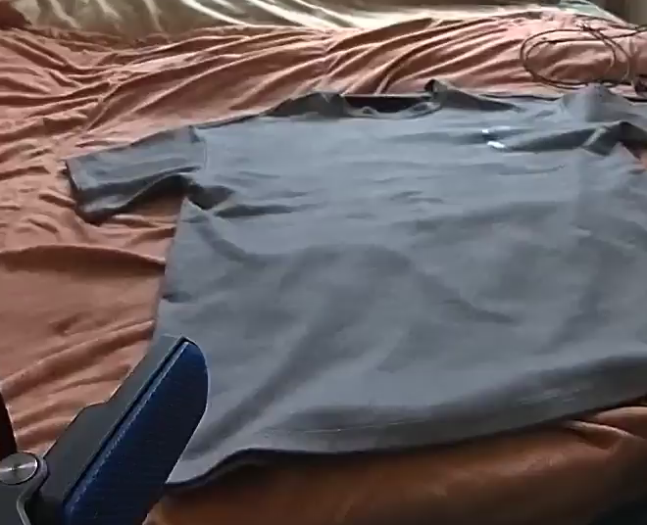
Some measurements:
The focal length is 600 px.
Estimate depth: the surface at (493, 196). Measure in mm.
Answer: 634 mm
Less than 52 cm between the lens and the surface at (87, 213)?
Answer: no
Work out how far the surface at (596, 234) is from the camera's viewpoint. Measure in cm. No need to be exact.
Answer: 55 cm
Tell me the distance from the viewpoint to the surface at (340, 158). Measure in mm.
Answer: 748 mm
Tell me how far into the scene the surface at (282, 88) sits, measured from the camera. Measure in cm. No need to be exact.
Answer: 97 cm
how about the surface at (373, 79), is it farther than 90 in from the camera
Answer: no
